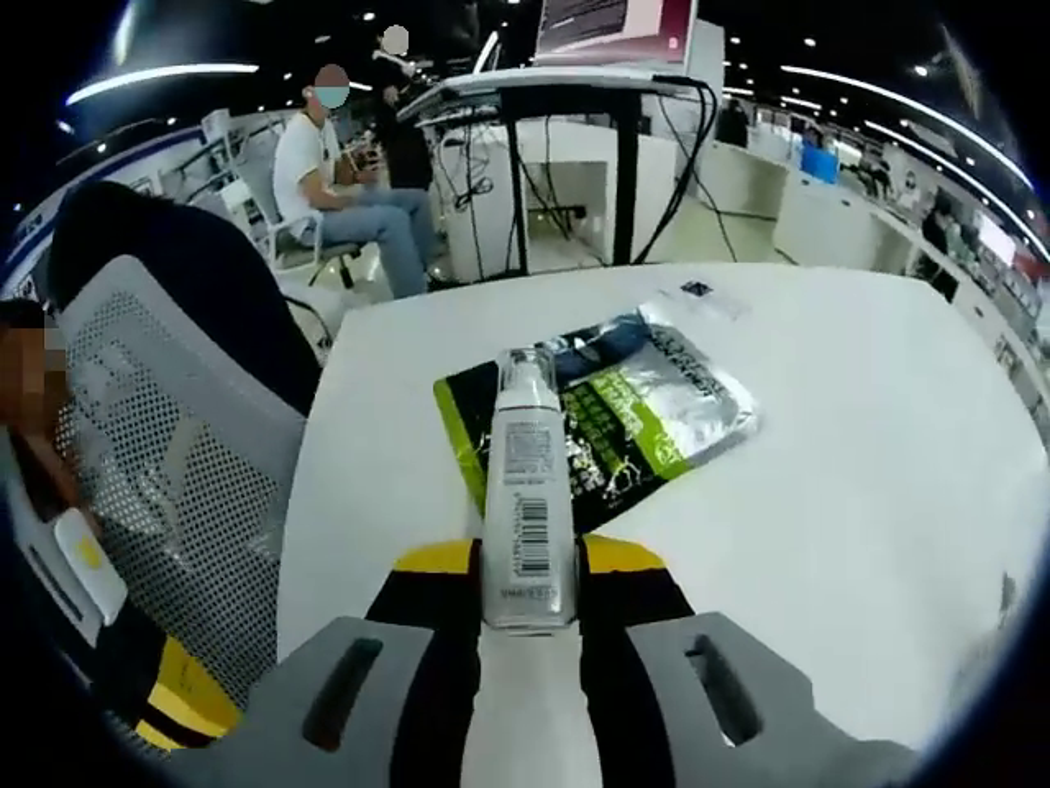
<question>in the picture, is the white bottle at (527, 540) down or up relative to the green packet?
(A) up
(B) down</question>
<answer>(B) down</answer>
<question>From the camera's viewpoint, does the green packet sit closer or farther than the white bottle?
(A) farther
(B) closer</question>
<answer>(A) farther</answer>
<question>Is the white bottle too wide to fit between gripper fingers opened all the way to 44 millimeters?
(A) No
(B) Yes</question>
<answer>(A) No</answer>
